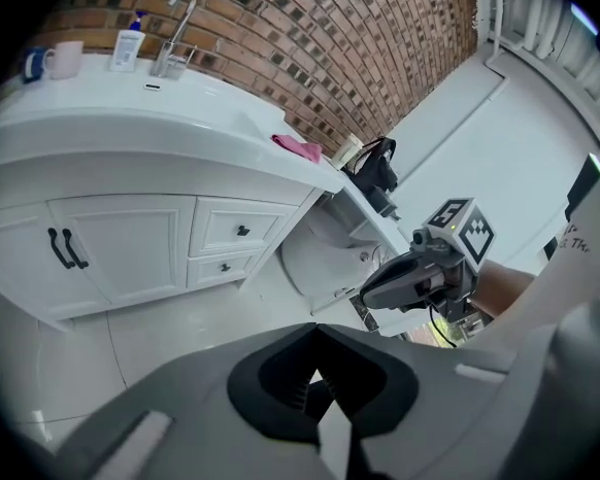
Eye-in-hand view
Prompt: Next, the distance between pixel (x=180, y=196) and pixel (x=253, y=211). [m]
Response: 0.191

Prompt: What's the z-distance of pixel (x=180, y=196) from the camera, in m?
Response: 0.273

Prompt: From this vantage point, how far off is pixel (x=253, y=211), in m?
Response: 0.428

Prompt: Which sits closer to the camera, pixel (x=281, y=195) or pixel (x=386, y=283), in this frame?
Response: pixel (x=386, y=283)

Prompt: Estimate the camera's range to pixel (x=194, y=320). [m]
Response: 0.638

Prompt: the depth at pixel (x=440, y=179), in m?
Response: 0.915

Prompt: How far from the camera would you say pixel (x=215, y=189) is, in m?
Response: 0.309

